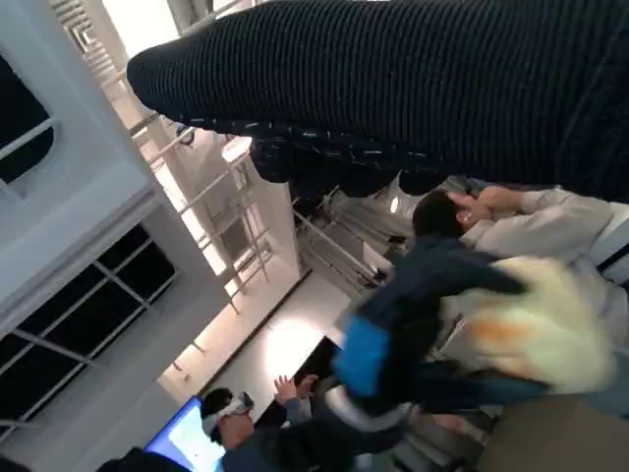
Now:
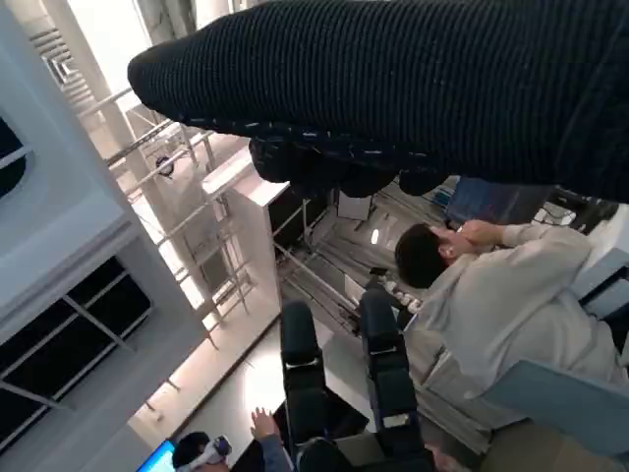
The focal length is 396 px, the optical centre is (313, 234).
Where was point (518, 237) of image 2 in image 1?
[537, 203]
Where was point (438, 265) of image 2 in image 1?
[456, 232]
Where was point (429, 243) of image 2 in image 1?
[447, 210]
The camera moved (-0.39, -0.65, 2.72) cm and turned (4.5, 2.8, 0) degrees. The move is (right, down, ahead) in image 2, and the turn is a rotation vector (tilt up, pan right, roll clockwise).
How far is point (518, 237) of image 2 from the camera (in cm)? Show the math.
Same point in image 1: (537, 203)
Lens distortion: small
Corrected for the turn = (537, 203) rotated by (-4.5, -2.8, 0) degrees = (511, 235)
Parallax in x = 511 − 518 = -7 px, too small to triangulate
Depth ≈ 117.8 cm
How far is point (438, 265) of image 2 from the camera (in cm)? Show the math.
Same point in image 1: (456, 232)
Lens distortion: small
Corrected for the turn = (456, 232) rotated by (-4.5, -2.8, 0) degrees = (435, 263)
Parallax in x = 435 − 438 = -3 px, too small to triangulate
Depth ≈ 122.8 cm
